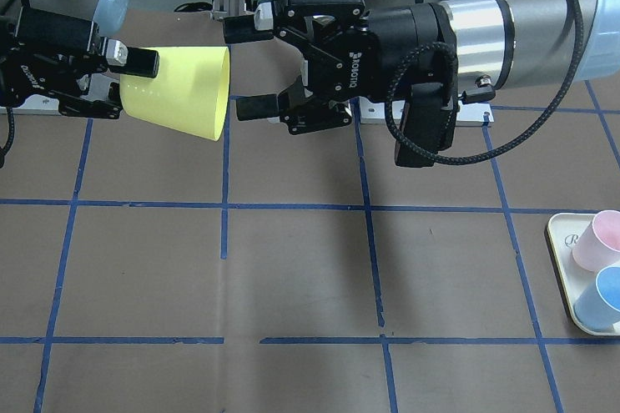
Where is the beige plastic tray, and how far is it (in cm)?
(612, 284), 87.5 cm
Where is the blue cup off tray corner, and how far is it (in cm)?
(617, 294), 87.7 cm
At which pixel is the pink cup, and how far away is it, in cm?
(609, 234), 92.3 cm
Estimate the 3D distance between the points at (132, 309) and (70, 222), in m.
0.19
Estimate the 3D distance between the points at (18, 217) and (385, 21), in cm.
70.8
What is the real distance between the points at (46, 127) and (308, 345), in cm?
60.8
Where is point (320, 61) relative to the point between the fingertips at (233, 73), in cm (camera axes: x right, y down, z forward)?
7.0, -0.1, -2.7
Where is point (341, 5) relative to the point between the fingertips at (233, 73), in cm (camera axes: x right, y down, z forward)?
8.2, -2.8, -6.9
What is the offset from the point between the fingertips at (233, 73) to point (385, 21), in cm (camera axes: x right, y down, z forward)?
12.0, -3.0, -3.5
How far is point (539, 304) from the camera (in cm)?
90.4
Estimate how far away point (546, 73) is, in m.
0.47
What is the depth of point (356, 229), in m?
0.96
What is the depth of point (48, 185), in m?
0.98
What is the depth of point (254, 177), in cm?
99.9
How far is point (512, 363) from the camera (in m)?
0.85
